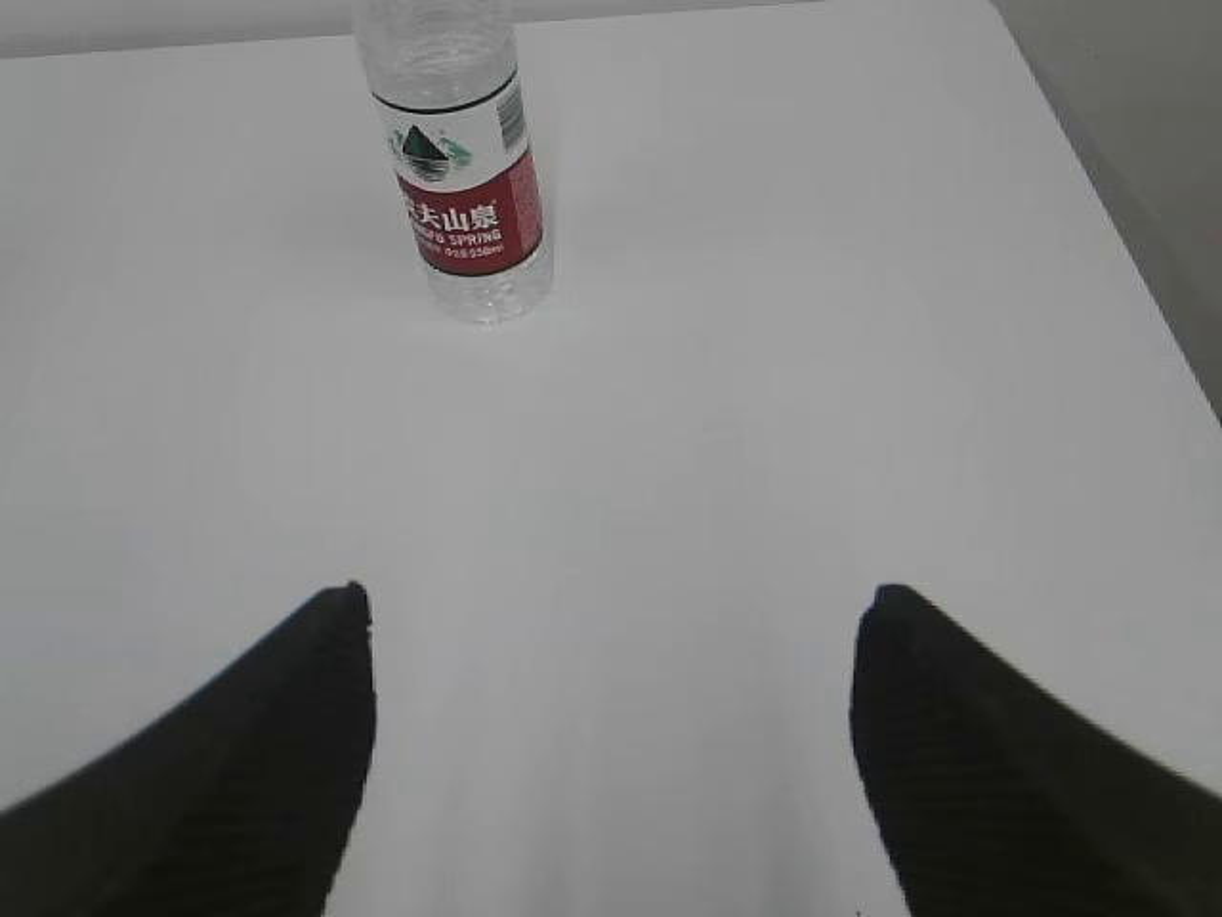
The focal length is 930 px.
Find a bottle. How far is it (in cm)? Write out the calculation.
Location: (440, 58)
Edges: (393, 167), (527, 145)
Size in pixels = sqrt((527 - 393)^2 + (167 - 145)^2) = 136 px
True size: about 5.8 cm
Distance from the camera = focal length * true size / size in pixels = 930 * 5.8 / 136 = 39.7 cm
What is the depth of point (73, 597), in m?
0.382
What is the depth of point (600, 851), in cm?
31.1
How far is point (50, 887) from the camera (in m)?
0.062
